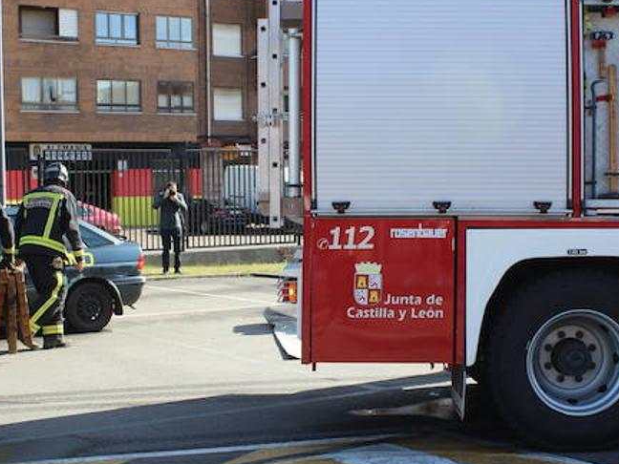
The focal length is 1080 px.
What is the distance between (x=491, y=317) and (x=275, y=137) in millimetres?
1874

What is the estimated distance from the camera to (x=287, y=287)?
697 cm

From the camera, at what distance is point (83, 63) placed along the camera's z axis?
45257 millimetres

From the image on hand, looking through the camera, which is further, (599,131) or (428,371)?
(428,371)

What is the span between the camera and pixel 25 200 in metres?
10.7

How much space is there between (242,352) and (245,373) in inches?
49.4

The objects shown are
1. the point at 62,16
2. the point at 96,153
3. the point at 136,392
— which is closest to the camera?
the point at 136,392

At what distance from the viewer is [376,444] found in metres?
6.89

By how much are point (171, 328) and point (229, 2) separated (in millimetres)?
38363

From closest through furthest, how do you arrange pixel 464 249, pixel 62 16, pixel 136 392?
1. pixel 464 249
2. pixel 136 392
3. pixel 62 16

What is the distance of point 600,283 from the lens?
6.41m

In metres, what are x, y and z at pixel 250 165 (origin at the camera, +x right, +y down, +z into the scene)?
(-1.18, -1.33, 21.66)

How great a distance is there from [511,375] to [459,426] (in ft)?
3.44

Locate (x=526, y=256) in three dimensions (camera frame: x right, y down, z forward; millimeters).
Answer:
(1270, 143, 6331)

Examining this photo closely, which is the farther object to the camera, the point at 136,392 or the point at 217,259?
the point at 217,259

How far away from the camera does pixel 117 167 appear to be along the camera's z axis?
21.9 metres

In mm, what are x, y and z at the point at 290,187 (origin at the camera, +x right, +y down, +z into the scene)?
(-117, -278, 6787)

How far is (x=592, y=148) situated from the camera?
6.53 meters

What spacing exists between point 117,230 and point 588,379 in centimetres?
1484

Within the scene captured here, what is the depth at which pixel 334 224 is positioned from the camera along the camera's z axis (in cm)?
637

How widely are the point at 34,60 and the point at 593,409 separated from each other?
133ft

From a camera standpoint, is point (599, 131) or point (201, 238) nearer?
point (599, 131)

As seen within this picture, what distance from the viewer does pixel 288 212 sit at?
712 centimetres
